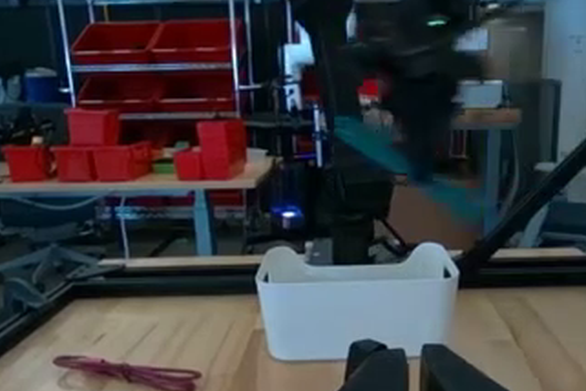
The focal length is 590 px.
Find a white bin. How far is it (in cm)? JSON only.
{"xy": [333, 306], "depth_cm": 54.9}
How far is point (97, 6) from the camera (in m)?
4.216
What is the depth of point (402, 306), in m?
0.558
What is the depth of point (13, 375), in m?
0.557
